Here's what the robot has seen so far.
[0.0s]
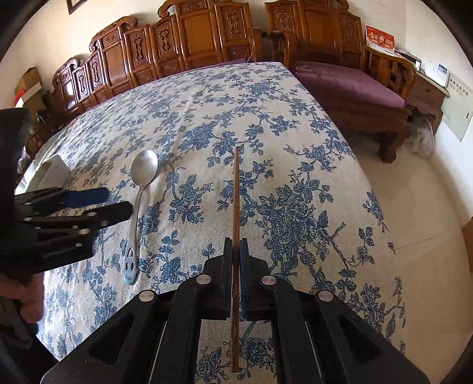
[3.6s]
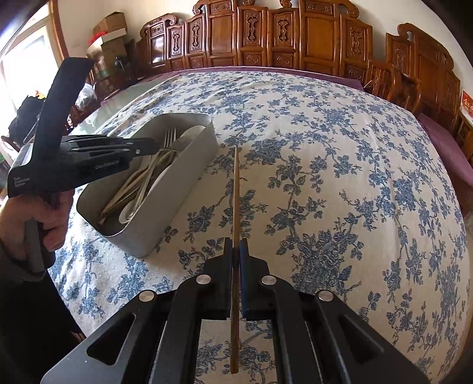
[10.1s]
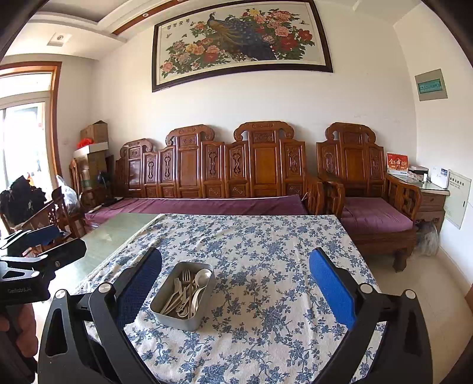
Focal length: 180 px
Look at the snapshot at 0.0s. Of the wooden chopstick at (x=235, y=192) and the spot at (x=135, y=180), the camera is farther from the spot at (x=135, y=180).
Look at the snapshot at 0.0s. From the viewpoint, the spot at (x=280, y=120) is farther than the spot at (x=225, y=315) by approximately 18 cm.
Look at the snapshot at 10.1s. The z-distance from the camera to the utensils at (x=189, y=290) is 46 cm.
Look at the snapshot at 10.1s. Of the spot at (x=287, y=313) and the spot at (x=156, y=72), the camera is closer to the spot at (x=287, y=313).
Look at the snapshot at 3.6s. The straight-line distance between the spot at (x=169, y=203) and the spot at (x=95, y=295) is 15 cm.
